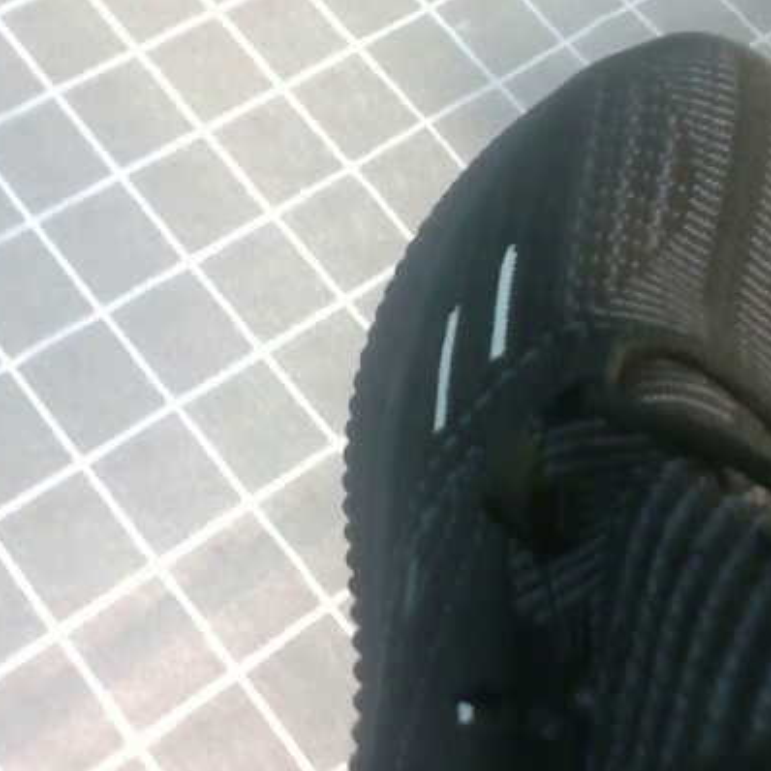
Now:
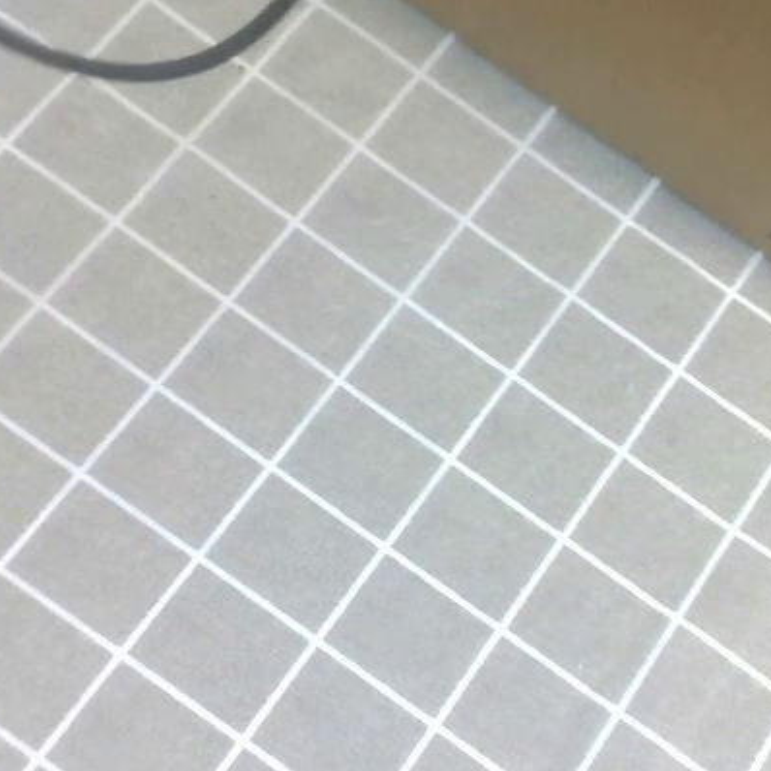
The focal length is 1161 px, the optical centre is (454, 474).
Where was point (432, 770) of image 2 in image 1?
out of view
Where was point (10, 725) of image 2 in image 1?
out of view
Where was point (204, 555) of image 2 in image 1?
out of view
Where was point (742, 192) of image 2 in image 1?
out of view
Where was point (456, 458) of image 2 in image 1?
out of view
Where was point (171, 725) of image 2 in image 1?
out of view
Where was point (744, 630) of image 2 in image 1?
out of view
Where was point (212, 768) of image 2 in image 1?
out of view
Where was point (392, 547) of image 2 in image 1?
out of view
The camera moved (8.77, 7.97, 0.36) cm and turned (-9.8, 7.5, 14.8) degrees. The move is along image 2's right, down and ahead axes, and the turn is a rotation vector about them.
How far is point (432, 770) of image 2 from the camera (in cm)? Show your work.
Match in image 1: out of view, so can't triangulate
Depth ≈ 38.1 cm
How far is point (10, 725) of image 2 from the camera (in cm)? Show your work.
Match in image 1: out of view, so can't triangulate
Depth ≈ 36.6 cm
